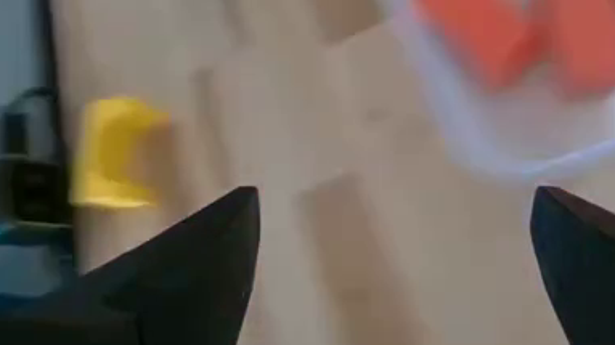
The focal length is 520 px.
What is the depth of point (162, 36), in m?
0.348
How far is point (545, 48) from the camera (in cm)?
24.4
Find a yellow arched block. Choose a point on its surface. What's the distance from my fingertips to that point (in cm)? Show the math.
Where the fingertips would meet: pixel (399, 212), depth ≈ 10.9 cm
Yellow arched block: pixel (119, 119), depth ≈ 30.5 cm
Forward = object depth - fingertip depth = 30.5 - 10.9 = 19.6 cm
Right of the fingertips ≈ -14.5 cm
Down from the fingertips ≈ -2.1 cm
Straight-line distance = √(forward² + right² + down²) = √(19.6² + (-14.5)² + (-2.1)²) = 24.5 cm
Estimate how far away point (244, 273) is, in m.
0.095
